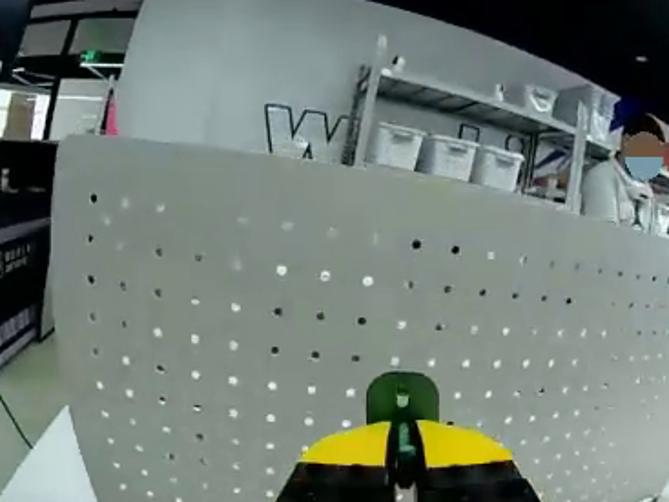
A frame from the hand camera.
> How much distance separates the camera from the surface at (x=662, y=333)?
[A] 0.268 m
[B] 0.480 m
A
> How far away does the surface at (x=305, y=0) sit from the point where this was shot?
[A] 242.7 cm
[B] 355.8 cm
A
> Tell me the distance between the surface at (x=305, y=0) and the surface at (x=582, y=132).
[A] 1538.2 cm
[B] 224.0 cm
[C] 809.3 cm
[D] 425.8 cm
B
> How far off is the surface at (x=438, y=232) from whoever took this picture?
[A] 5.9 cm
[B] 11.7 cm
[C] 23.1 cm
C
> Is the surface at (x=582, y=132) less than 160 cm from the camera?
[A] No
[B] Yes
A
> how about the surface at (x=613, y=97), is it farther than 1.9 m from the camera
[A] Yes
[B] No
A
